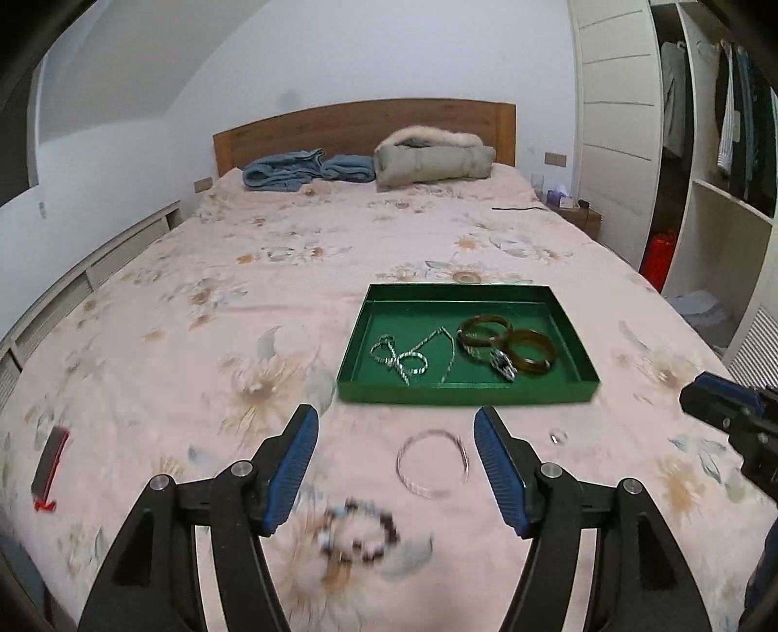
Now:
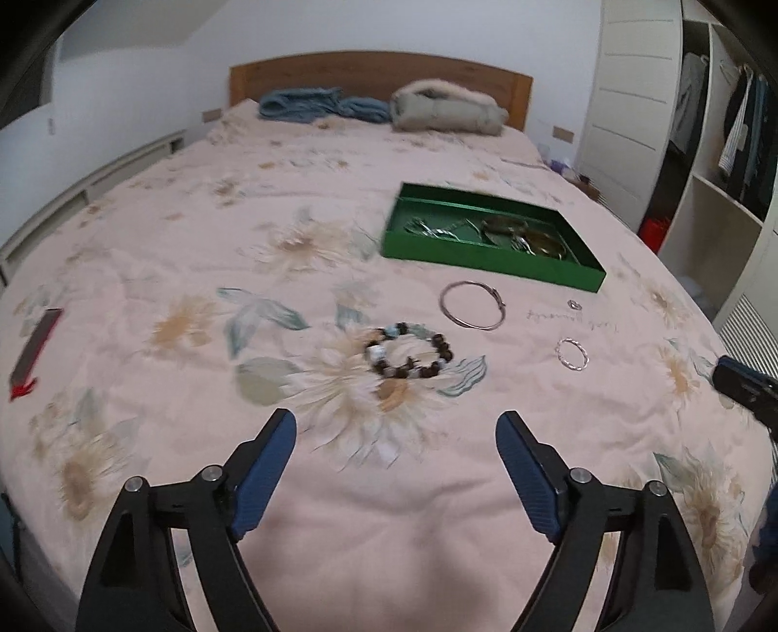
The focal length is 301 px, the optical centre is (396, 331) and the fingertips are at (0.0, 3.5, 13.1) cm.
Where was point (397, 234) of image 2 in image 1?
[357, 374]
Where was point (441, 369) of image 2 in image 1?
[385, 553]
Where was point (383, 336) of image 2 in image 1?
[332, 519]
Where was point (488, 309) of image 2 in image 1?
[450, 467]
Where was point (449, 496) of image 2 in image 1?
out of view
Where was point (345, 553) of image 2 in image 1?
out of view
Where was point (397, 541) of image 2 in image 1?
out of view
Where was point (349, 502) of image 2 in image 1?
out of view
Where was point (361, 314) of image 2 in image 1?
[313, 490]
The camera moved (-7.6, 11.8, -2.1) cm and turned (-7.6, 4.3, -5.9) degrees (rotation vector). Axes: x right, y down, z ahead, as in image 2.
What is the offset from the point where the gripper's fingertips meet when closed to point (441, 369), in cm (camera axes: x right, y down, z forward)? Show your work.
In image 1: (385, 553)
Lens distortion: too large to triangulate
Estimated depth: about 23.4 cm
Right of the camera = (x - centre x) * depth / focal length = (441 - 396) * 23.4 / 301 = 3.5 cm
Down from the camera = (y - centre y) * depth / focal length = (369 - 331) * 23.4 / 301 = 3.0 cm
From the fingertips = (right, down, depth) - fingertips = (3.5, 3.0, 23.4) - (0.0, 3.5, 13.1) = (3.5, -0.5, 10.3) cm
If I closed now, would that point be between the fingertips? no
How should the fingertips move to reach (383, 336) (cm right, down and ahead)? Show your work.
In image 1: (332, 519)
Lens distortion: too large to triangulate
Estimated depth: about 25.2 cm
Right of the camera = (x - centre x) * depth / focal length = (383 - 396) * 25.2 / 301 = -1.1 cm
Down from the camera = (y - centre y) * depth / focal length = (336 - 331) * 25.2 / 301 = 0.4 cm
From the fingertips = (right, down, depth) - fingertips = (-1.1, 0.4, 25.2) - (0.0, 3.5, 13.1) = (-1.1, -3.1, 12.1) cm
If I closed now, would that point be between the fingertips? no
